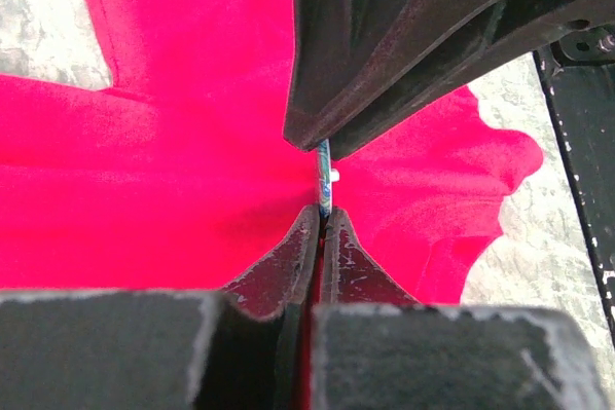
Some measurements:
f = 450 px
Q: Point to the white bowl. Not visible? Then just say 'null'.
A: null
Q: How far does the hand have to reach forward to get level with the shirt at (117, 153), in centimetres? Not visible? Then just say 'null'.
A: about 5.4 centimetres
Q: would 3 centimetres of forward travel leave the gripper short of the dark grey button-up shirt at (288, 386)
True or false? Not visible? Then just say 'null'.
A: null
